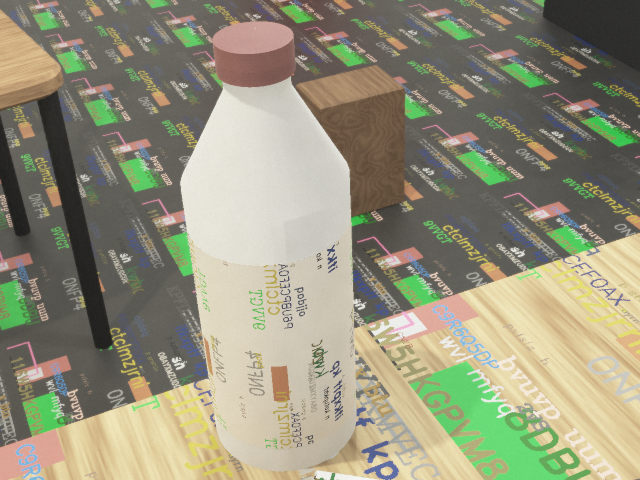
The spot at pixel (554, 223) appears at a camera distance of 1.70 m.
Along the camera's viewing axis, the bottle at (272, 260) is 0.37 m out.
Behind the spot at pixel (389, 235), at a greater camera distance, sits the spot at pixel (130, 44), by 0.74 m.
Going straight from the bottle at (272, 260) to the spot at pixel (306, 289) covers 0.02 m.
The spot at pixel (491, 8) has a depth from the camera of 2.53 m.
